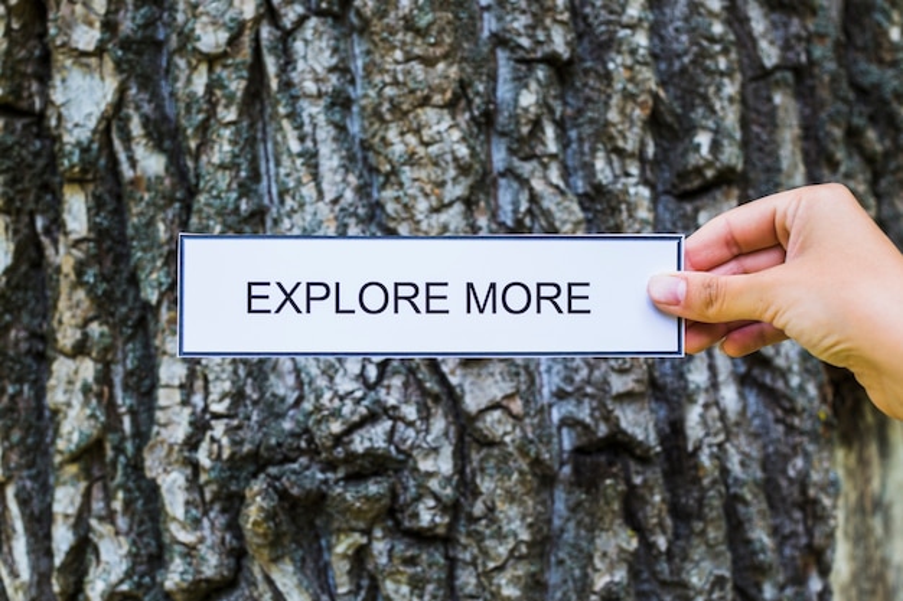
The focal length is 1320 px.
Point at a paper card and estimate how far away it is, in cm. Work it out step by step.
Pixel: (426, 294)
Opposite edges: (179, 294), (681, 325)
Size in the image = sqrt((681 - 179)^2 + (325 - 294)^2) = 503 px
Physical size: about 22.0 cm
Distance = focal length * physical size / size in the image = 1320 * 22.0 / 503 = 57.7 cm
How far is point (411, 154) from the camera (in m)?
0.697
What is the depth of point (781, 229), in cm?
59.8
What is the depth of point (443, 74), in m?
0.700
